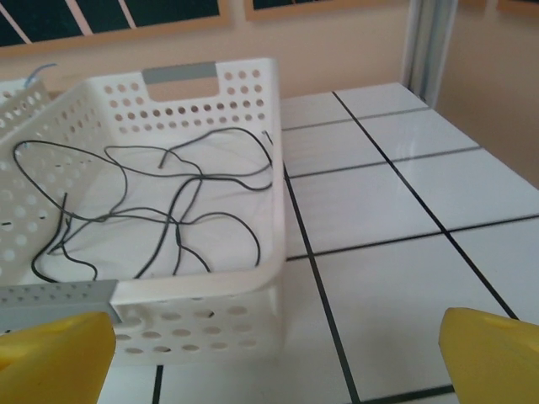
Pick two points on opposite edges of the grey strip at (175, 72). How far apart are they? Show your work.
Physical size ≈ 7.8 cm
Endpoints: (143, 77), (215, 68)
Size in the image = √((215 − 143)² + (77 − 68)²) = 73 px
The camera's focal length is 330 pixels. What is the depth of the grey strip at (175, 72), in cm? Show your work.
Depth = focal length × physical size ÷ size in the image = 330 × 7.8 ÷ 73 = 35.3 cm
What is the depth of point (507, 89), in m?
0.35
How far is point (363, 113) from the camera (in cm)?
40.8
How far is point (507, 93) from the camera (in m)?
0.35
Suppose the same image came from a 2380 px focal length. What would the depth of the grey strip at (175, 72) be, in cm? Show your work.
Depth = focal length × physical size ÷ size in the image = 2380 × 7.8 ÷ 73 = 254.3 cm
